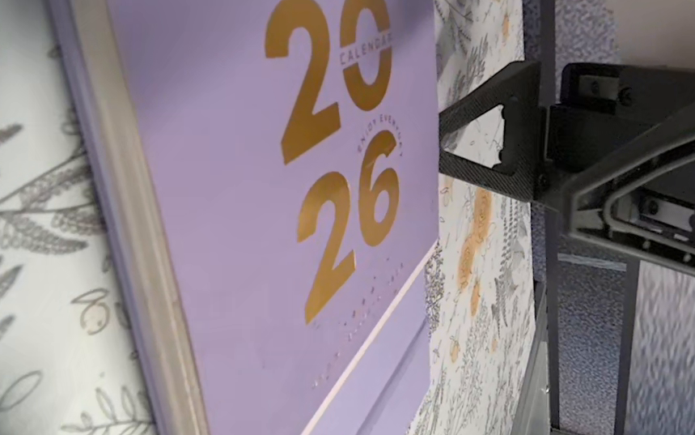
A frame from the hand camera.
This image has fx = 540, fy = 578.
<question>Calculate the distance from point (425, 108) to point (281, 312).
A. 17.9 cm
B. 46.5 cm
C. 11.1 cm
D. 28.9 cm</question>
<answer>C</answer>
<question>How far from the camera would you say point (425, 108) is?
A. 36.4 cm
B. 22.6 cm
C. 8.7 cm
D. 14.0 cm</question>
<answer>B</answer>
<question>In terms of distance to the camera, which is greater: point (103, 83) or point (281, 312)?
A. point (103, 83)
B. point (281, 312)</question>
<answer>B</answer>
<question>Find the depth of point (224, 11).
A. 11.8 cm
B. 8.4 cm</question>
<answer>A</answer>
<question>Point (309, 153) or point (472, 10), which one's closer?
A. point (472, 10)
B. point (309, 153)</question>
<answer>B</answer>
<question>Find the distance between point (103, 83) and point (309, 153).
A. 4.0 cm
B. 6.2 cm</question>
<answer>B</answer>
